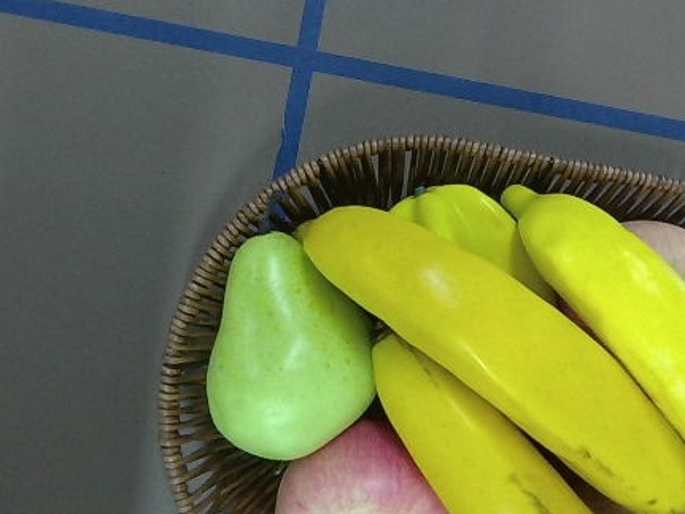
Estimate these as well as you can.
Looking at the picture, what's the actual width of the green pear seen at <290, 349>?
approximately 6.3 centimetres

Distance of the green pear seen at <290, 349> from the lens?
approximately 28.4 centimetres

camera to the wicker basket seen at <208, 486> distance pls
approximately 32.1 centimetres

